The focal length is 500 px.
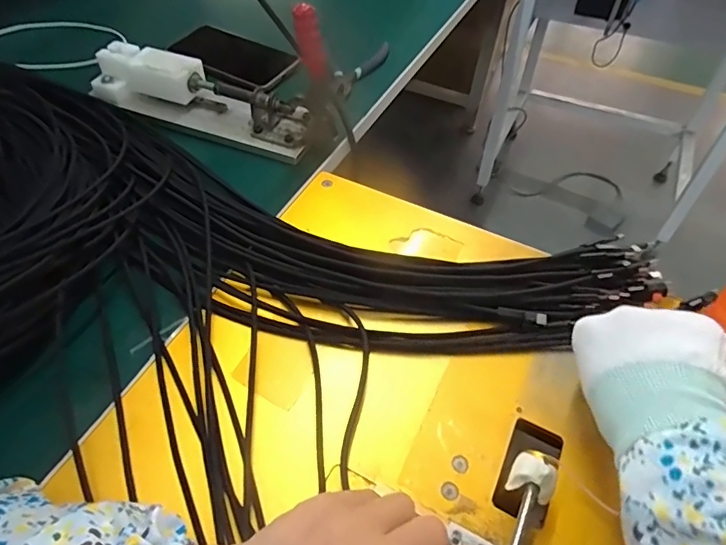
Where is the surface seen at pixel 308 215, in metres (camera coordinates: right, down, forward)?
(-0.049, -0.051, 0.443)

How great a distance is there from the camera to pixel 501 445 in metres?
0.326

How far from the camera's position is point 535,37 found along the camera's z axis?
147.0cm

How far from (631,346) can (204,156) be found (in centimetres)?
40.7

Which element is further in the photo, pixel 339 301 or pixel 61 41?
pixel 61 41

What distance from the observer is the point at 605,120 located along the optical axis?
160.8 centimetres

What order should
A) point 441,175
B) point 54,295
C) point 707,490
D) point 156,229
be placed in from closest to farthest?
point 707,490 < point 54,295 < point 156,229 < point 441,175

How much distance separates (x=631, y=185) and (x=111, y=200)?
1630mm

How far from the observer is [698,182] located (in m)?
1.209

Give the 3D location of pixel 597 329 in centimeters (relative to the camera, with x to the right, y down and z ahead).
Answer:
(14.0, 3.3, 30.9)

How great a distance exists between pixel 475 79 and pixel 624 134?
0.495 m

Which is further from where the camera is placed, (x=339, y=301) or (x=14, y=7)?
(x=14, y=7)

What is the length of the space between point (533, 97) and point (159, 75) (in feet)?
4.670

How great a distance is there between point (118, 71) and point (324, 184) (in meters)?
0.264

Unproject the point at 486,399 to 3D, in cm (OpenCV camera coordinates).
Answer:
(8.2, 8.4, 34.5)

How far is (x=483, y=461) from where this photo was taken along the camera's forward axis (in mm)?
320

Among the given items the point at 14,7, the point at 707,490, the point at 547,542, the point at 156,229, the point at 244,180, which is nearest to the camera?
the point at 707,490

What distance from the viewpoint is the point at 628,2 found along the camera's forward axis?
1.085 metres

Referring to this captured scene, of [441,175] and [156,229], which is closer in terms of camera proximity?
[156,229]

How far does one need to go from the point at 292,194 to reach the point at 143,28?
20.95 inches

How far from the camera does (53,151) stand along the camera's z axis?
0.416m

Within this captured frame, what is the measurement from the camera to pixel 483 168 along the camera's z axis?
1420mm

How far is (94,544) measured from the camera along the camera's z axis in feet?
0.718
